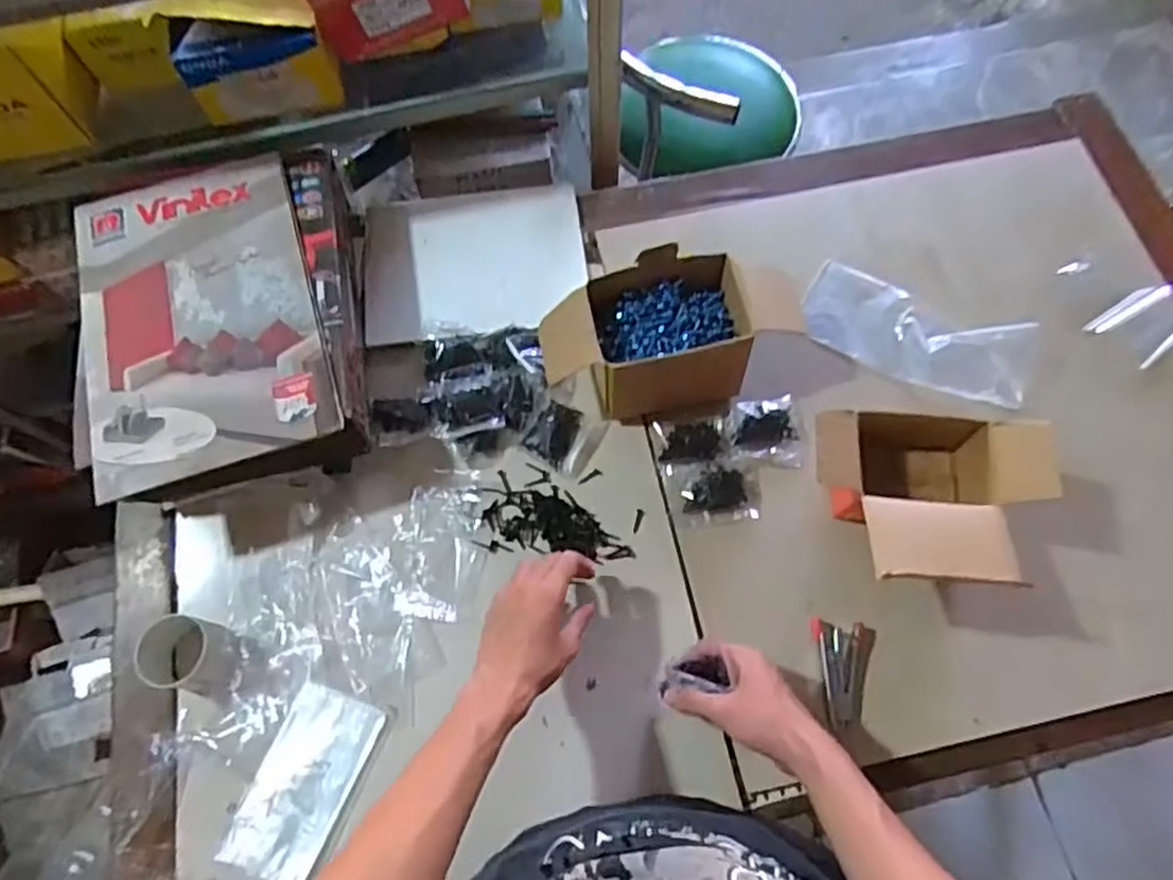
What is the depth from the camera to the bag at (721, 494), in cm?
70.3
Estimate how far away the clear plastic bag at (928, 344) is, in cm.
76.5
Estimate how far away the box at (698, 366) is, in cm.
72.3
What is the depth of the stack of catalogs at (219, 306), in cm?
70.3
